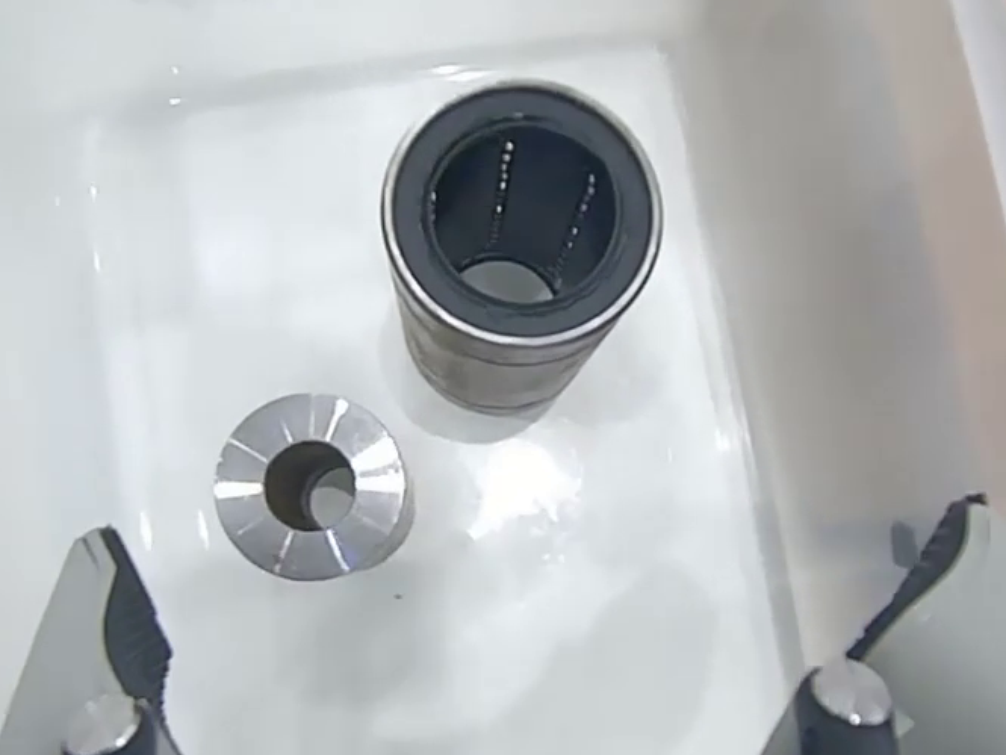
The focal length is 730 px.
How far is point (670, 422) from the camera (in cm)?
20.0
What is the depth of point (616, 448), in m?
0.199
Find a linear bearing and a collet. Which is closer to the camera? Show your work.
Linear bearing: at (518, 236), depth ≈ 17.6 cm
Collet: at (309, 481), depth ≈ 15.2 cm
Comparison: 15.2 < 17.6
Closer: collet
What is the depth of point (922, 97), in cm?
12.0
